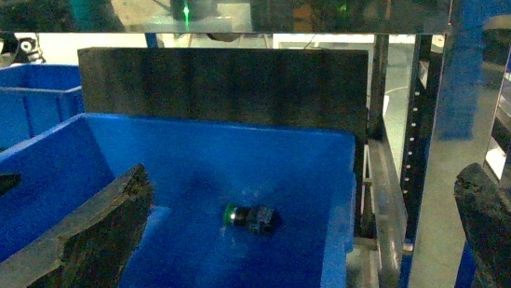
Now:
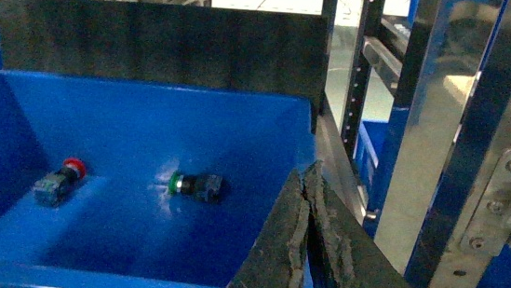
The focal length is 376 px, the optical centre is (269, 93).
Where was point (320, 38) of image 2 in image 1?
[362, 74]
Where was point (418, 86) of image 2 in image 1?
[434, 138]
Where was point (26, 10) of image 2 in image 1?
[101, 61]
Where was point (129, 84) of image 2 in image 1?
[187, 123]
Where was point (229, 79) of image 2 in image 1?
[276, 116]
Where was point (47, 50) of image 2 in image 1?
[118, 95]
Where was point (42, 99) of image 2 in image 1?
[115, 137]
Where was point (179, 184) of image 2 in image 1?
[232, 215]
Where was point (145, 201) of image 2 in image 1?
[203, 232]
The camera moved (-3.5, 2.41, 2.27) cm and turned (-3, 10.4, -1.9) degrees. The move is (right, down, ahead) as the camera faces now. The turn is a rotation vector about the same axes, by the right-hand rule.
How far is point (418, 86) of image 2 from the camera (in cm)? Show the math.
In image 1: (434, 138)
Lens distortion: small
With the camera's turn undone = (434, 138) rotated by (3, -10.4, 1.9) degrees = (356, 120)
Disparity in x = 356 - 418 = -62 px
Pixels from centre = 356 - 269 = 87 px
Depth = (focal length × move right - pixels from centre × move ahead) / disparity = (376 × (-3.5) - 87 × 2.27) / (-62) = (-1316 - 197.49) / (-62) = -1513.49 / (-62) = 24.4 cm
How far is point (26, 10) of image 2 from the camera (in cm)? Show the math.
In image 1: (101, 61)
Lens distortion: small
With the camera's turn undone = (101, 61) rotated by (3, -10.4, 1.9) degrees = (11, 29)
Disparity in y = 29 - 10 = 19 px
Pixels from centre = 29 - 93 = -64 px
Depth = (focal length × move down - pixels from centre × move ahead) / disparity = (376 × 2.41 - (-64) × 2.27) / 19 = (906.16 - (-145.28)) / 19 = 1051.44 / 19 = 55.3 cm
